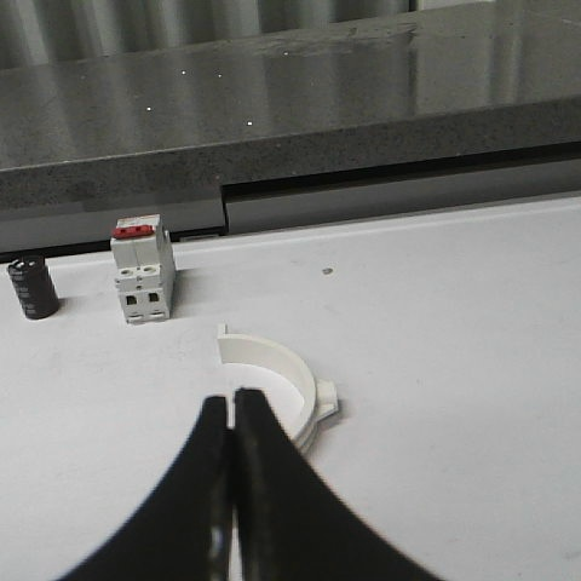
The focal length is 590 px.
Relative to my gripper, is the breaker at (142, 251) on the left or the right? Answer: left
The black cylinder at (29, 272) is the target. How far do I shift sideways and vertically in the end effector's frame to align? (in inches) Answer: 6.5 left / 3.7 down
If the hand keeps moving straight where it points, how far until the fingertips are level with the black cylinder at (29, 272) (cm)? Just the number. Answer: 34.9
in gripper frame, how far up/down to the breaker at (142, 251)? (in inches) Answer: 2.8 down
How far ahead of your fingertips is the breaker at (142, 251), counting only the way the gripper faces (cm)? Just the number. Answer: 33.6
